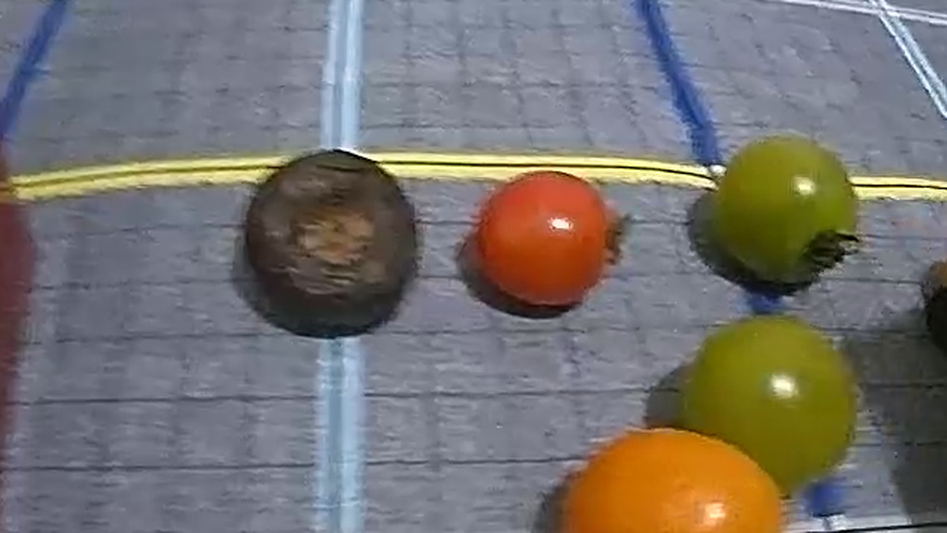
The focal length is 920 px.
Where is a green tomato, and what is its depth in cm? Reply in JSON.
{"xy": [769, 388], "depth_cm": 16.9}
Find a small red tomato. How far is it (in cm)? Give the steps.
Pixel: (544, 239)
Endpoints: (479, 217), (610, 261)
Size in the image = √((610 − 479)² + (261 − 217)²) = 138 px
Actual size ≈ 3.1 cm
Depth = focal length × actual size ÷ size in the image = 920 × 3.1 ÷ 138 = 20.7 cm
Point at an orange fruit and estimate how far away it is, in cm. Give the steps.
Pixel: (668, 517)
Endpoints: (563, 523), (781, 523)
Size in the image = 781 − 563 = 218 px
Actual size ≈ 3.9 cm
Depth = focal length × actual size ÷ size in the image = 920 × 3.9 ÷ 218 = 16.5 cm
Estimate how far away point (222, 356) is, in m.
0.202
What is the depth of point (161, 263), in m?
0.217
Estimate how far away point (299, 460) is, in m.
0.188
